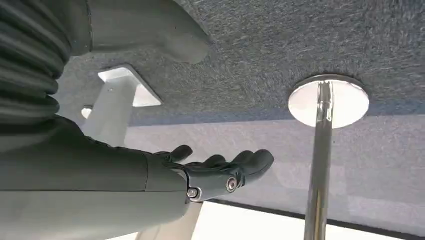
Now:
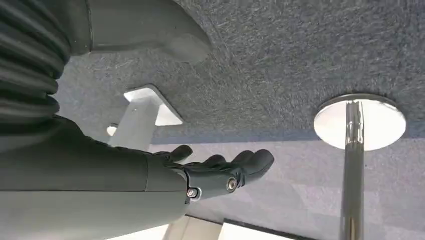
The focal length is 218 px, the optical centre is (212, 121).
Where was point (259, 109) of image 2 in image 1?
[237, 89]
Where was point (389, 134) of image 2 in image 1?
[354, 112]
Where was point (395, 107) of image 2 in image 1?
[361, 87]
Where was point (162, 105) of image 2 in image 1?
[139, 85]
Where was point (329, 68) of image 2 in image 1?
[303, 49]
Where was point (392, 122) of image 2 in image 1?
[357, 101]
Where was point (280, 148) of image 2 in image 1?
[257, 127]
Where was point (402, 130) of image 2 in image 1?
[365, 109]
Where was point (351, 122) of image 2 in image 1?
[321, 101]
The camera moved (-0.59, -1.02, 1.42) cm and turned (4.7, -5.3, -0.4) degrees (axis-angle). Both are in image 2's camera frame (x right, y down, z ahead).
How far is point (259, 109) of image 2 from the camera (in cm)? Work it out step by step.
Match in image 1: (237, 89)
Lens distortion: small
Corrected for the turn = (237, 89) rotated by (-4.7, 5.3, 0.4) degrees = (258, 107)
Shift in y = 107 - 109 = -2 px, too small to triangulate
Depth by eye ≈ 105.9 cm
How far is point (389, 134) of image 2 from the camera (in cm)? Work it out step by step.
Match in image 1: (354, 112)
Lens distortion: small
Corrected for the turn = (354, 112) rotated by (-4.7, 5.3, 0.4) degrees = (385, 131)
Shift in x = 385 - 389 = -4 px, too small to triangulate
Depth by eye ≈ 81.9 cm
